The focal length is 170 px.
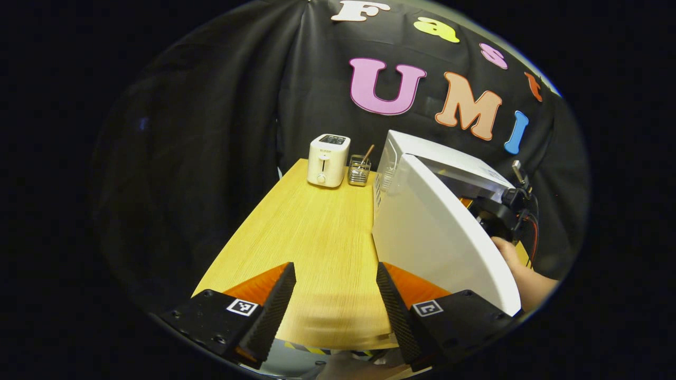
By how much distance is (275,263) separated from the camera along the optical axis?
296 mm

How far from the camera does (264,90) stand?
0.499m

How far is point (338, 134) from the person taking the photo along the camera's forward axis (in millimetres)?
699

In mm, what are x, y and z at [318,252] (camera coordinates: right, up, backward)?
(-42, -145, -346)

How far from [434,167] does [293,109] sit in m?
0.621

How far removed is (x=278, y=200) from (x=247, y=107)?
0.408 m

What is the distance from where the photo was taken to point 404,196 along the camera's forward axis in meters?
0.278

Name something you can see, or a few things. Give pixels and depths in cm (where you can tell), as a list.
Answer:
- small wire holder (359, 171)
- white microwave oven (449, 169): 28.5 cm
- white toaster (328, 160): 51.3 cm
- wooden table (312, 231): 39.4 cm

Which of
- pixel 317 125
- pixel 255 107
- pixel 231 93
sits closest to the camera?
pixel 231 93

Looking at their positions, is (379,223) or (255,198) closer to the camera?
(379,223)

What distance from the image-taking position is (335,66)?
1.690ft

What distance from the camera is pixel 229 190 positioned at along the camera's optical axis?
538 mm

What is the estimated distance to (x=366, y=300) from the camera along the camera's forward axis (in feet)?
0.843

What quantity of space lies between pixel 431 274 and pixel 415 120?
66.4cm

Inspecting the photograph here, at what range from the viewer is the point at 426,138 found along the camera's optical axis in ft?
2.056

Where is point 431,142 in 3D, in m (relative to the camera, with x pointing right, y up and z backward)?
(0.292, 0.182, -0.449)

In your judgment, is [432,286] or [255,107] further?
[255,107]

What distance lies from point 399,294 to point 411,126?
71.4 centimetres
